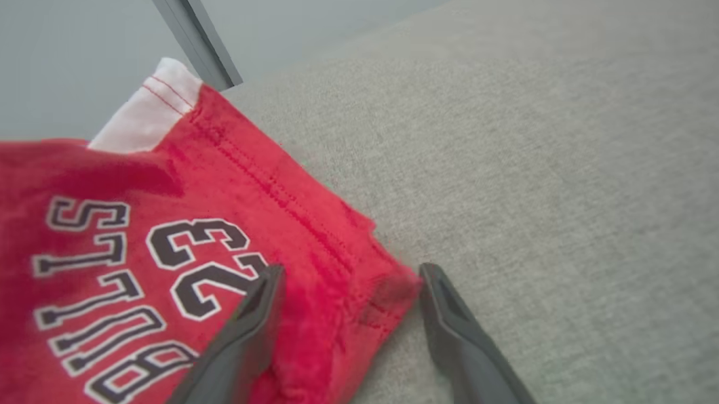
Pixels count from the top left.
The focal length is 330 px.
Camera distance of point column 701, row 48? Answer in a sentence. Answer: I'd say 15.4 cm.
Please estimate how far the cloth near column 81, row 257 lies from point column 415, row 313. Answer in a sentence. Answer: It's about 10.5 cm.
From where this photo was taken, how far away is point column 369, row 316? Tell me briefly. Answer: Roughly 9.3 cm.
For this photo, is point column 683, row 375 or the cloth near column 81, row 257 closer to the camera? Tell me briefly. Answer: point column 683, row 375
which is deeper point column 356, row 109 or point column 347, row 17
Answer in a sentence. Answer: Point column 347, row 17 is deeper.
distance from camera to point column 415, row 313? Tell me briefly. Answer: Depth: 9.9 cm.
